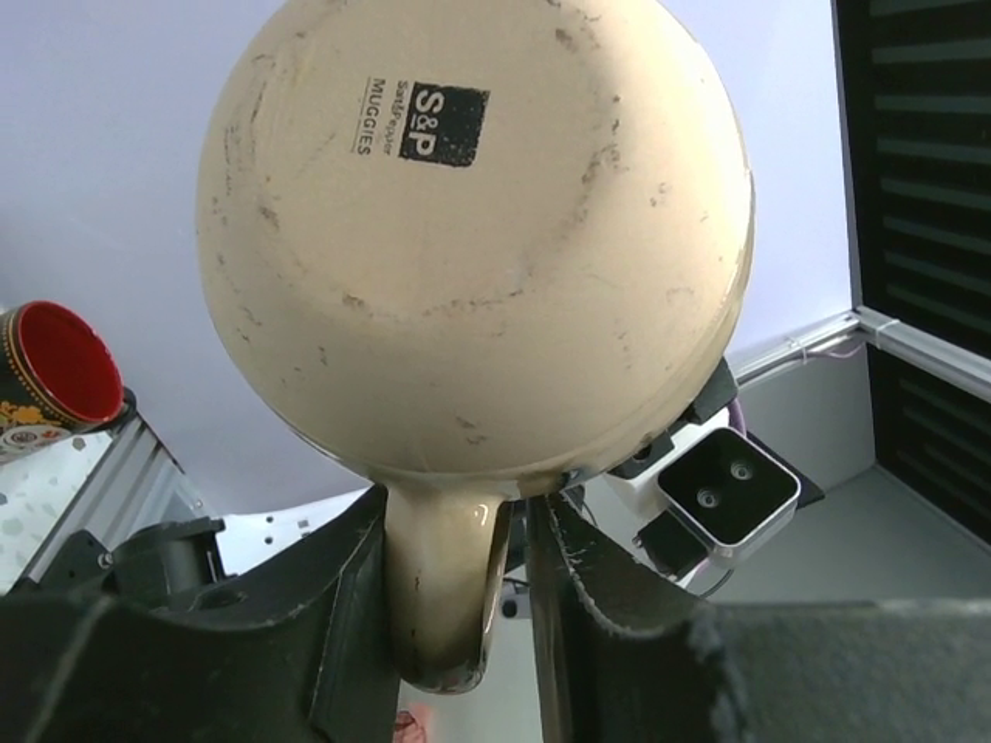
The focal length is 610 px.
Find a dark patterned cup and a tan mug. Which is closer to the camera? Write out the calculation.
Dark patterned cup: at (87, 395), depth ≈ 49.8 cm
Tan mug: at (476, 209), depth ≈ 8.6 cm
Depths: 8.6 < 49.8
Answer: tan mug
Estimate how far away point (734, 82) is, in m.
0.682
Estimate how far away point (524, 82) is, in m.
0.088
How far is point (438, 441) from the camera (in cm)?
9.2
